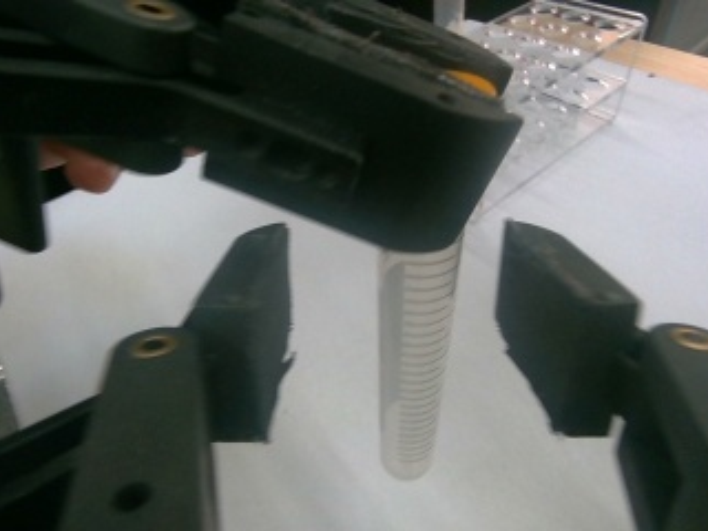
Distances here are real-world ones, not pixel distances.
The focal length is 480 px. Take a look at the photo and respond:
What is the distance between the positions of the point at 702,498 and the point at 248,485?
172mm

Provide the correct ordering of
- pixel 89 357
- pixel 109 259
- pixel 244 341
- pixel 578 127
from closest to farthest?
pixel 244 341 < pixel 89 357 < pixel 109 259 < pixel 578 127

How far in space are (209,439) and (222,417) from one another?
0.089ft

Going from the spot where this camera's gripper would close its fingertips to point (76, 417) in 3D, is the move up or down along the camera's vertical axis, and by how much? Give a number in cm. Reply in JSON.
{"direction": "down", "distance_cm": 1.9}

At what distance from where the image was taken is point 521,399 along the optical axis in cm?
20.9

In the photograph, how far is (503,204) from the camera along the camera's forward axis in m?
0.294

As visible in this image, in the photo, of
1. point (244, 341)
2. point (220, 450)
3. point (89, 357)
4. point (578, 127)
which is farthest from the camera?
point (578, 127)

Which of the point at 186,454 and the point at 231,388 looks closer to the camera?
the point at 186,454

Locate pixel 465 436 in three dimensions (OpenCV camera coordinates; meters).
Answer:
(0.047, 0.072, 0.200)

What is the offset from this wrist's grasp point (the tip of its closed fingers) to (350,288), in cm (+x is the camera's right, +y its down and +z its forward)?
(-1.2, 0.6, 15.1)

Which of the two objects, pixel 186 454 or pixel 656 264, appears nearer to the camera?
pixel 186 454

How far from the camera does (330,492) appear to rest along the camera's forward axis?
0.627 feet

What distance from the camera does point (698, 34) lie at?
151.5cm

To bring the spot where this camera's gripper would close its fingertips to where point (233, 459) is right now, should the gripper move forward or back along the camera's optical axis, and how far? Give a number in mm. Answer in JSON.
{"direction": "forward", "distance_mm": 93}

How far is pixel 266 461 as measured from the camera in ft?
0.665

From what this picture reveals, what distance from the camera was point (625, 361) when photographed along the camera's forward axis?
0.285 feet

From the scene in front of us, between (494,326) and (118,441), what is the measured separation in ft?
0.651

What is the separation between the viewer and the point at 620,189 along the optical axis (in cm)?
29.6

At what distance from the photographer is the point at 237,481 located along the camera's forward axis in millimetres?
198

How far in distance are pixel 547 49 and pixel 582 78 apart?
0.064m

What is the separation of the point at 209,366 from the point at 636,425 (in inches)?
3.05

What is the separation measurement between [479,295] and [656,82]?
27.2 centimetres

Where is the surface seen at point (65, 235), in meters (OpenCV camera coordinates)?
(-0.192, -0.020, 0.321)

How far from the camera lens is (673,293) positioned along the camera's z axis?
0.238 meters

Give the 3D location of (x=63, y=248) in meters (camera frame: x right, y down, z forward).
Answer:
(-0.188, -0.011, 0.312)

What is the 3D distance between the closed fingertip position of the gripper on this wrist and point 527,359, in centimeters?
3.3

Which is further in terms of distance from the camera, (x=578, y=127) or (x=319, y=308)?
(x=578, y=127)
